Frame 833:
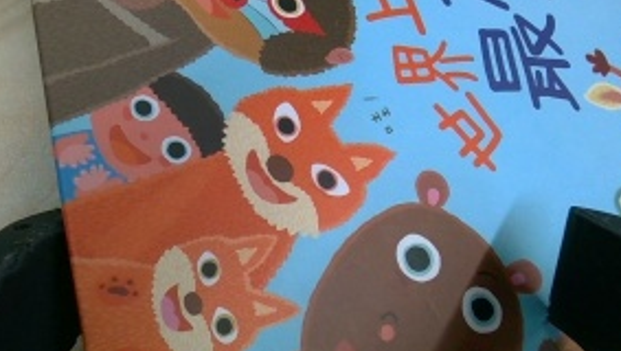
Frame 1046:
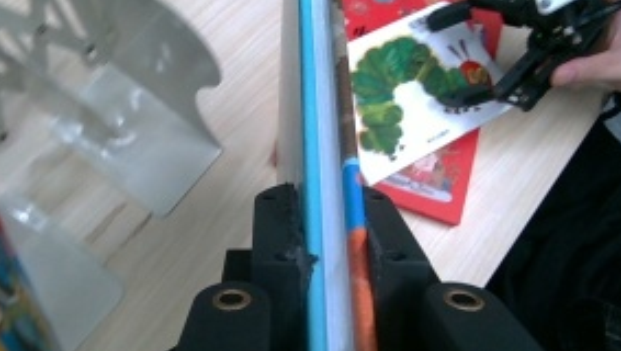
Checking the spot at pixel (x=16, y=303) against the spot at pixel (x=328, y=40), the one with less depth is the spot at pixel (x=328, y=40).
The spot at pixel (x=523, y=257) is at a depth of 52.1 centimeters.
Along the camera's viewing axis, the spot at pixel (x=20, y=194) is 38.5 centimeters out.
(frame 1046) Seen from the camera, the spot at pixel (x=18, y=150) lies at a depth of 39.5 centimeters.
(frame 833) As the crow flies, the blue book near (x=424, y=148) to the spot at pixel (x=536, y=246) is 2.9 centimeters.
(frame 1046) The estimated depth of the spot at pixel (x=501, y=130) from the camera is 47.8 centimeters.
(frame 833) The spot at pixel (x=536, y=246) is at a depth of 9.7 centimeters.
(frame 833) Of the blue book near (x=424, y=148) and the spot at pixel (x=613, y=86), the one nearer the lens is the blue book near (x=424, y=148).
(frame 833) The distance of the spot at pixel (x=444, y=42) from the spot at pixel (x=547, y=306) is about 5.8 centimeters.
